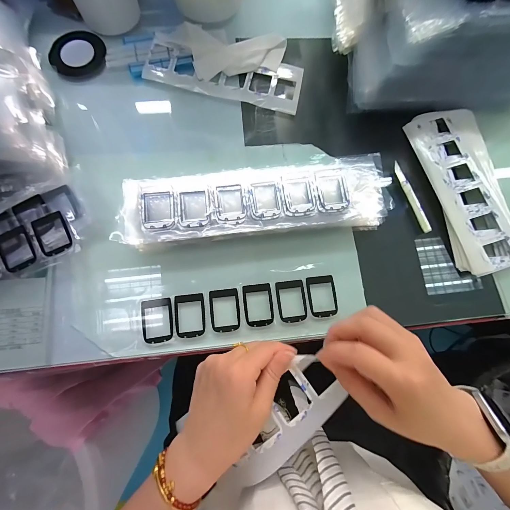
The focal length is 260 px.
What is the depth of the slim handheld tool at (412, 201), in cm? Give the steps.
Edges: (394, 162), (428, 232)
Actual size parallel to the image plane ≈ 11.0 cm
Size in pixels = √((428 - 394)² + (232 - 162)²) = 78 px
Distance = focal length × actual size / size in pixels = 260 × 11.0 / 78 = 36.7 cm
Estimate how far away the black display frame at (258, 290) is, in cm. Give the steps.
Edges: (258, 284), (258, 327)
Actual size parallel to the image plane ≈ 5.3 cm
Size in pixels = 327 - 284 = 43 px
Distance = focal length × actual size / size in pixels = 260 × 5.3 / 43 = 32.0 cm
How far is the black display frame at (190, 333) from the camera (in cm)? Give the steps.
Edges: (190, 294), (189, 338)
Actual size parallel to the image plane ≈ 5.3 cm
Size in pixels = √((190 - 189)² + (338 - 294)²) = 44 px
Distance = focal length × actual size / size in pixels = 260 × 5.3 / 44 = 31.3 cm
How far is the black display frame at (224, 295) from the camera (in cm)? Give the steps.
Edges: (224, 289), (224, 332)
Actual size parallel to the image plane ≈ 5.3 cm
Size in pixels = 332 - 289 = 43 px
Distance = focal length × actual size / size in pixels = 260 × 5.3 / 43 = 32.0 cm
